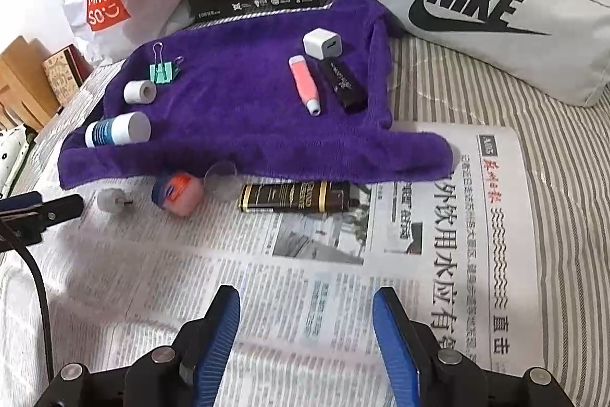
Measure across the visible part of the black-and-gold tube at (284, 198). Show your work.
Physical size ≈ 8.6 cm
Opposite edges: (239, 198), (359, 198)
Size in the image = 359 - 239 = 120 px
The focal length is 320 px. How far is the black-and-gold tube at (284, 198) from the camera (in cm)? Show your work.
Distance = focal length × physical size / size in the image = 320 × 8.6 / 120 = 22.9 cm
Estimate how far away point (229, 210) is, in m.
0.238
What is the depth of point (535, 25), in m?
0.193
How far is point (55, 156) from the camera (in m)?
0.344
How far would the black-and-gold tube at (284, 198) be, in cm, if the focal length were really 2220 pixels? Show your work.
Distance = focal length × physical size / size in the image = 2220 × 8.6 / 120 = 159.1 cm
